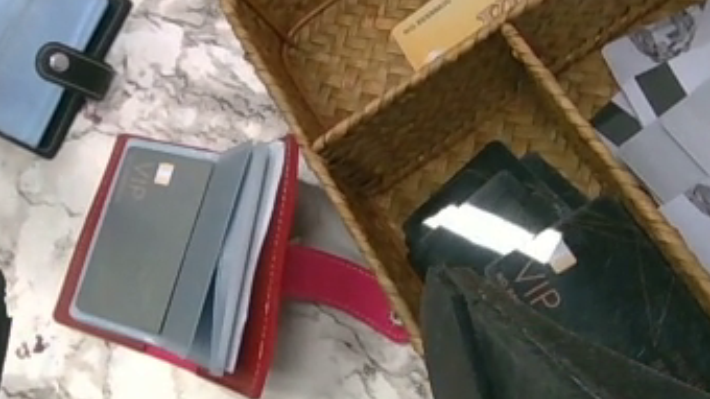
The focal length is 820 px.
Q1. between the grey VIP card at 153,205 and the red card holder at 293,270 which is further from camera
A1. grey VIP card

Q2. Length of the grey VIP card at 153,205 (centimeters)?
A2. 9.0

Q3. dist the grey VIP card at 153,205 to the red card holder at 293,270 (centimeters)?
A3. 9.1

